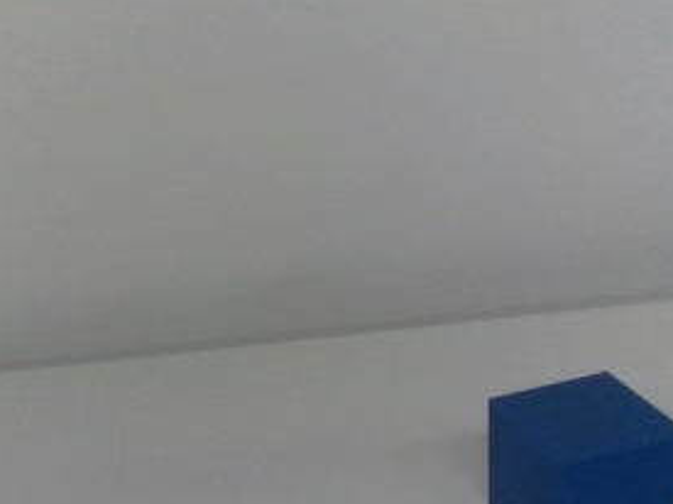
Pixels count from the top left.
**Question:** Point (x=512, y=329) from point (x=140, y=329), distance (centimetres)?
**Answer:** ~20.9 centimetres.

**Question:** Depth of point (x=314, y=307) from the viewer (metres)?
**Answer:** ~0.649 metres.

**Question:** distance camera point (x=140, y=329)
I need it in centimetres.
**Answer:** ~63.5 centimetres.

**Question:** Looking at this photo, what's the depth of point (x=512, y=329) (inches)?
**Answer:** ~23.9 inches.

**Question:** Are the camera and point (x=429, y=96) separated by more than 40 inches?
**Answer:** No.

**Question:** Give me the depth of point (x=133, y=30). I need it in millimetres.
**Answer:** ~572 millimetres.

